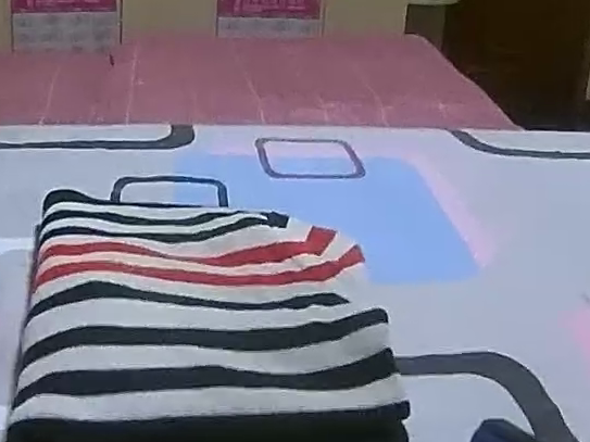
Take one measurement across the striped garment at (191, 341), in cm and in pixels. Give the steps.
Real size ≈ 20.6 cm
Edges: (25, 323), (394, 364)
Apparent size = √((394 - 25)² + (364 - 323)²) = 371 px
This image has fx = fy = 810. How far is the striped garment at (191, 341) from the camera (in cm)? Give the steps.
Distance = focal length × real size / apparent size = 810 × 20.6 / 371 = 45.0 cm
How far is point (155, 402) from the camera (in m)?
0.399
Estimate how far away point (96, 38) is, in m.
2.875
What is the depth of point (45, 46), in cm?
286.5
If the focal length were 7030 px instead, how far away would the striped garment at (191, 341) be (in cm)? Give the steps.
Distance = focal length × real size / apparent size = 7030 × 20.6 / 371 = 390.3 cm
